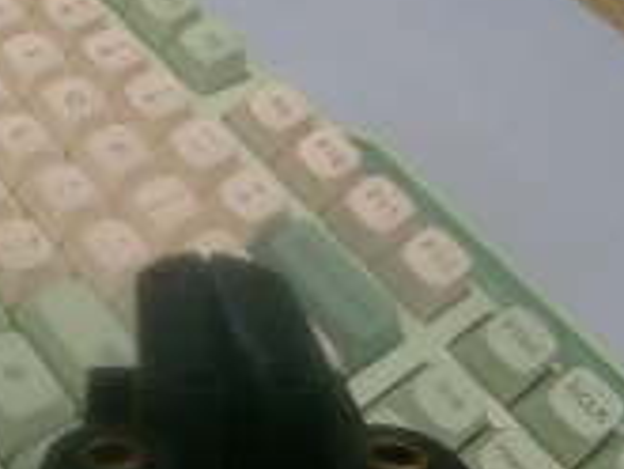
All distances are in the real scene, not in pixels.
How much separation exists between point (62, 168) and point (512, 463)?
0.117m

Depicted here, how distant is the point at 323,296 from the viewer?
0.188 metres

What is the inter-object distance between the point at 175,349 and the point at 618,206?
0.275 metres

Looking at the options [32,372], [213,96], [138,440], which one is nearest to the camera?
[138,440]

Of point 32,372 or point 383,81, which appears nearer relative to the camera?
point 32,372

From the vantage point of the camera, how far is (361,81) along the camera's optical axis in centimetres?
32.1

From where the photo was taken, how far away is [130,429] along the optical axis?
74 mm

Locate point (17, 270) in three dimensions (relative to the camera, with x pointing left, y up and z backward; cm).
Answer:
(6.1, -0.7, -16.2)

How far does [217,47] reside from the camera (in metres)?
0.230

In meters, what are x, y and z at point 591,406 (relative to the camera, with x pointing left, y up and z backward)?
(-0.060, -0.038, -0.193)

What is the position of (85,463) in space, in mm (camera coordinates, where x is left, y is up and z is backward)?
(20, -20, -69)

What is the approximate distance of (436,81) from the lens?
342 millimetres

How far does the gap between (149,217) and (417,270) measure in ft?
0.211

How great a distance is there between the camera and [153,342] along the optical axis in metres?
0.090

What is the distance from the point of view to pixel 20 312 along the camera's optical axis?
0.528ft

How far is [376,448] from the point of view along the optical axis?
0.249ft

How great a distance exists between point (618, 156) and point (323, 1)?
0.429ft

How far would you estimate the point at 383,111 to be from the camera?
1.032 ft

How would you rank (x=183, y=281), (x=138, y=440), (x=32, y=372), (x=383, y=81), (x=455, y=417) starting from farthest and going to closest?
(x=383, y=81), (x=455, y=417), (x=32, y=372), (x=183, y=281), (x=138, y=440)

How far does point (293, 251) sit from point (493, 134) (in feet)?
0.527

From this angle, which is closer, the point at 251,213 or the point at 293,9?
the point at 251,213

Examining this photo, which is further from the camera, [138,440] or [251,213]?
[251,213]

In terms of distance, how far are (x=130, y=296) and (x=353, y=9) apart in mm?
219
